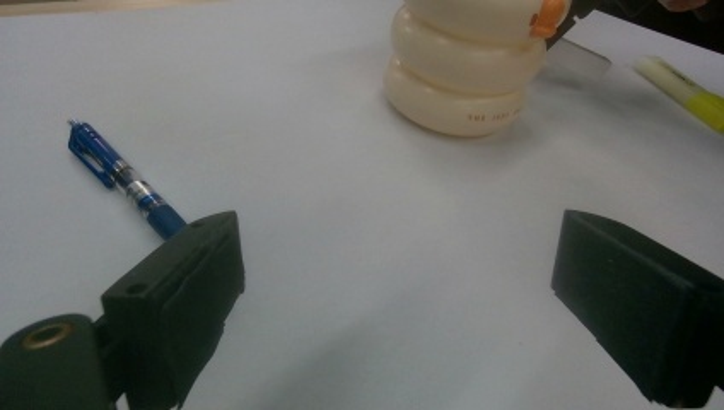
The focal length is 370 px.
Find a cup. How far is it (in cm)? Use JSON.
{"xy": [465, 72], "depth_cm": 21.6}
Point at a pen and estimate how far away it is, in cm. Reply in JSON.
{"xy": [128, 180], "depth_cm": 18.1}
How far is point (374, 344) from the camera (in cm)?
14.7
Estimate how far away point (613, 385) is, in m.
0.147
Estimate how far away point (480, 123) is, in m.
0.240
